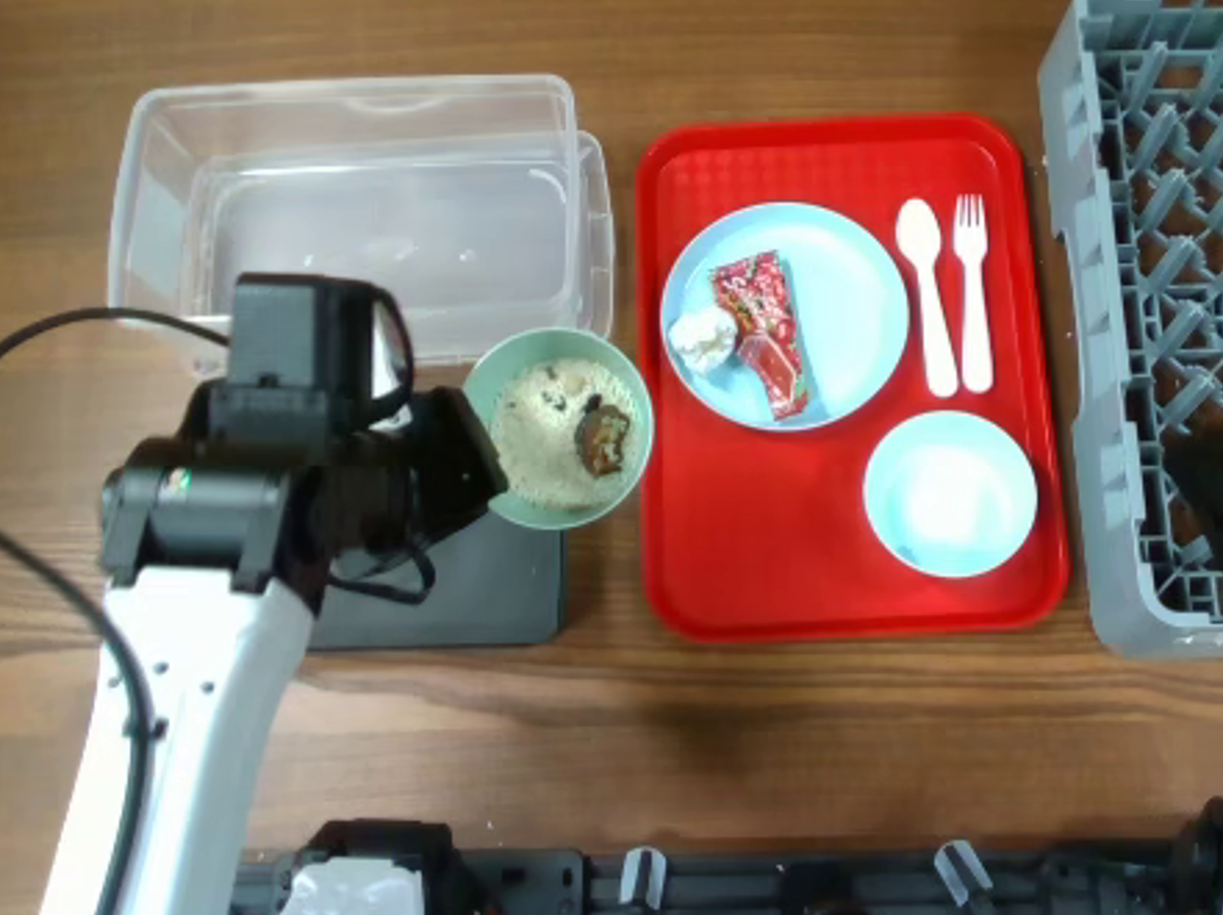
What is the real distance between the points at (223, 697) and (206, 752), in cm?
2.0
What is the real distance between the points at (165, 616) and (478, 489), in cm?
20.6
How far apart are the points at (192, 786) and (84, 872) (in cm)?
4.1
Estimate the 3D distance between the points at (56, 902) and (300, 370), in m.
0.220
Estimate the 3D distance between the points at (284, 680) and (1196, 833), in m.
0.503
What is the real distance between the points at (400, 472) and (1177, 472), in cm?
36.2
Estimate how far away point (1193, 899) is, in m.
0.720
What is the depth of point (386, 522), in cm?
60.3
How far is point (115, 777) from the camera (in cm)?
43.1
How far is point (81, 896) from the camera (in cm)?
41.4
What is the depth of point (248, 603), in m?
0.459
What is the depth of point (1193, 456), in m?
0.552
